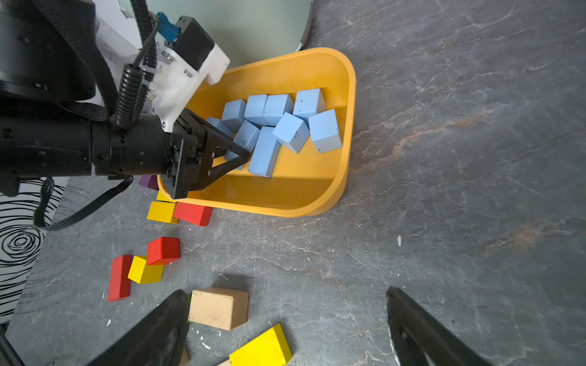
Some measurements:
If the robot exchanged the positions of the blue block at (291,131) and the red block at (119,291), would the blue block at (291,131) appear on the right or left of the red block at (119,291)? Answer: left
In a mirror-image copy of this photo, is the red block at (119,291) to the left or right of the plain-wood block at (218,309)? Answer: right
